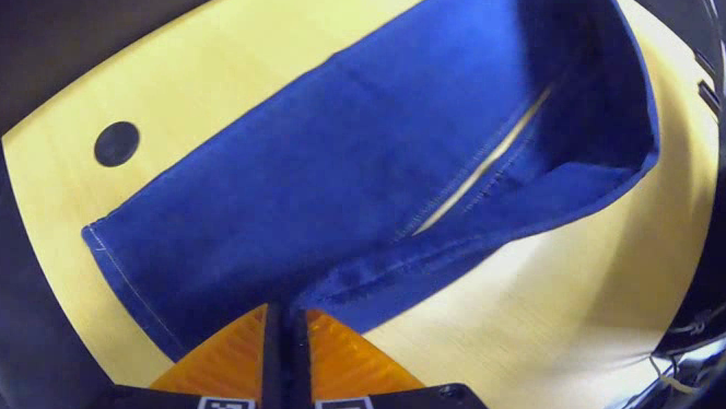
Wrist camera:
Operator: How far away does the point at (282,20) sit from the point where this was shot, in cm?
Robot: Approximately 35.4 centimetres.
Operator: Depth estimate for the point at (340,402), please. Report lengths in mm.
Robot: Approximately 76 millimetres.
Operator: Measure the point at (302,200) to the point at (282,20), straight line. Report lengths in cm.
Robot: Approximately 25.8 centimetres.
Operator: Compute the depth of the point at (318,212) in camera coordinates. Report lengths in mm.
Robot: Approximately 279 millimetres.
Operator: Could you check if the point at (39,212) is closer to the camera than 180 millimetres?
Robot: Nope.
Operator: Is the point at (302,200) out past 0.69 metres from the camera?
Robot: Nope.
